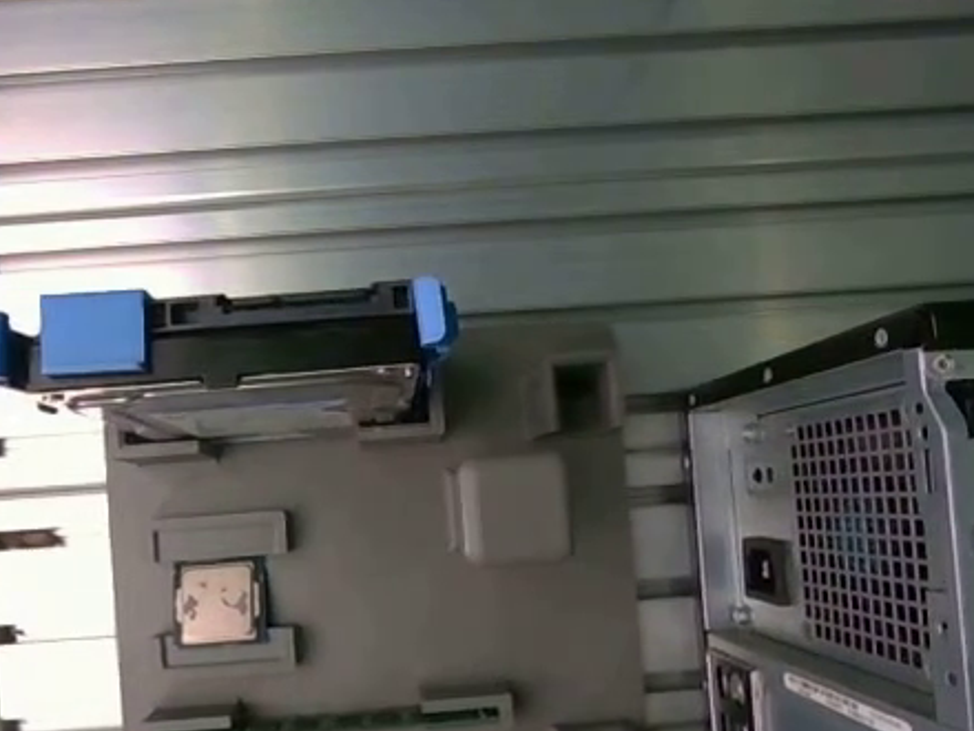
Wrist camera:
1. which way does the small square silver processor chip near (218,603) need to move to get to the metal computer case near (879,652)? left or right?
right
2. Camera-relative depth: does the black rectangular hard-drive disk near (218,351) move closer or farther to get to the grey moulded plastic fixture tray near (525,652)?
farther
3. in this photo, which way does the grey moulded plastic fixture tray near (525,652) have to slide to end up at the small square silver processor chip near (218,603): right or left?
left
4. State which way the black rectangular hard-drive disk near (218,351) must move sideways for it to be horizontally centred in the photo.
right
